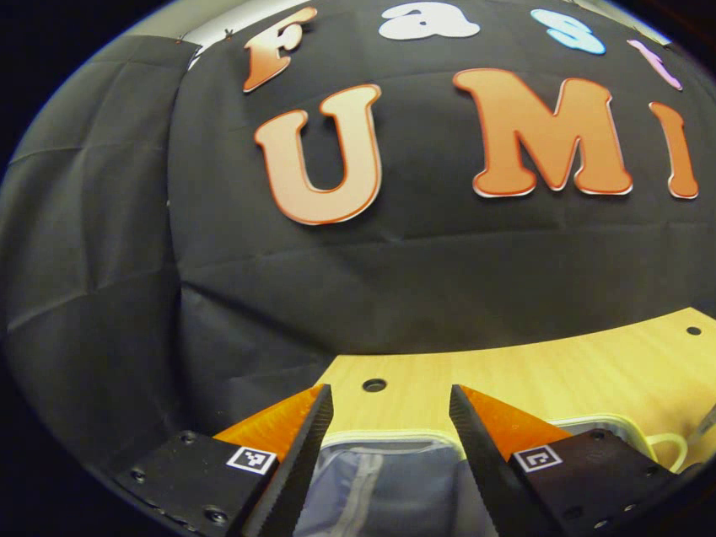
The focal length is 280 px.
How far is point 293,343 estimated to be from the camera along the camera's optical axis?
69.1 cm

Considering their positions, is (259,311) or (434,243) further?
(259,311)

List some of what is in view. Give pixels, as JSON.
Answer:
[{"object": "cream loop handle", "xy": [669, 449]}, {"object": "suitcase", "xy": [382, 496]}]

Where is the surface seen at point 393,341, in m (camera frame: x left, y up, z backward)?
(-0.084, -0.205, -0.628)

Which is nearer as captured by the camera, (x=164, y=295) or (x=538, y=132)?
(x=538, y=132)

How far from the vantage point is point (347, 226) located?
0.55m

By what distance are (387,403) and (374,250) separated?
35.3 cm

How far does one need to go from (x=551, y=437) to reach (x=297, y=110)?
2.210 feet

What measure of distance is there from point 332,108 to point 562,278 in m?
0.64

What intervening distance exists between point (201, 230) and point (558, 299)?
906 mm

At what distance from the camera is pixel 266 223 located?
0.59 metres

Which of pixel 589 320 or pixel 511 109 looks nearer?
pixel 511 109

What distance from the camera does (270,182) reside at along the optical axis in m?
0.56

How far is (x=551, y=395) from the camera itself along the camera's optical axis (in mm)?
343

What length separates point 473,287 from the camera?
525mm

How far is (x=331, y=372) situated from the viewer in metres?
0.60

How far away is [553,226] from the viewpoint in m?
0.43

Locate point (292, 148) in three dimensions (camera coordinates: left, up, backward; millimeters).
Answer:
(151, 294, -519)
